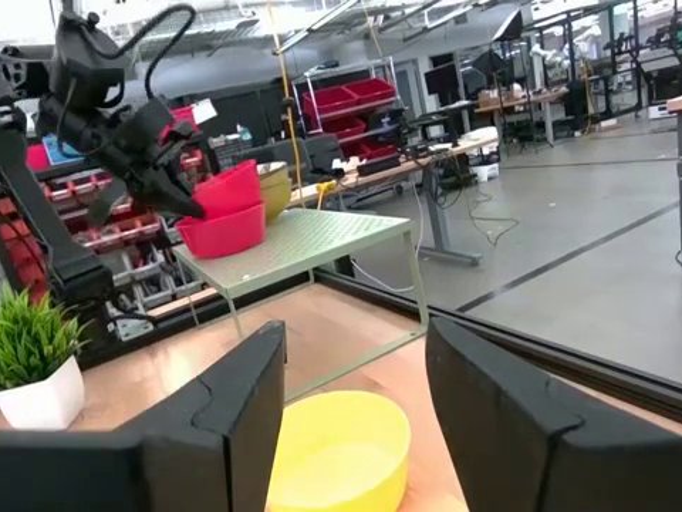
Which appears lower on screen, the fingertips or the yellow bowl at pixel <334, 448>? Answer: The yellow bowl at pixel <334, 448>
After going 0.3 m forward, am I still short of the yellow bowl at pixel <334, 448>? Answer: No
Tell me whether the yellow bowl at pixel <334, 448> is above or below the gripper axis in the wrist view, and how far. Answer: Down 0.217 m
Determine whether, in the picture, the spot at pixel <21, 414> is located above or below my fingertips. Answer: Below
